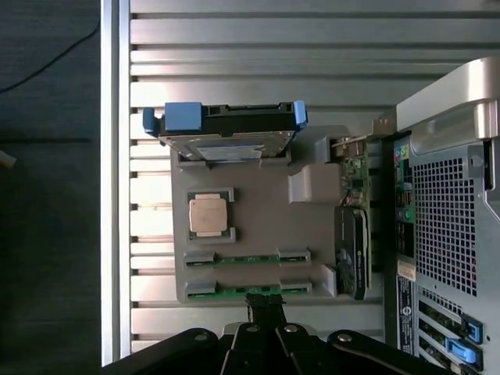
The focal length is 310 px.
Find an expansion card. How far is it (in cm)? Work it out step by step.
Position in the image: (351, 233)
Endpoints: (353, 142), (353, 297)
Span in pixels = 297 - 142 = 155 px
Actual span ≈ 15.4 cm
Distance from the camera = focal length · actual span / span in pixels = 310 · 15.4 / 155 = 30.8 cm
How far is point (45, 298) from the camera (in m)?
1.206
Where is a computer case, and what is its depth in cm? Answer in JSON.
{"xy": [453, 219], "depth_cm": 26.7}
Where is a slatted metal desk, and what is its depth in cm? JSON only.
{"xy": [274, 46], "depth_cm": 38.7}
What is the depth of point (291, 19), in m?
0.388
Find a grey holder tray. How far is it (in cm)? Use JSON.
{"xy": [312, 187], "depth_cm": 23.6}
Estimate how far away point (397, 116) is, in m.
0.325
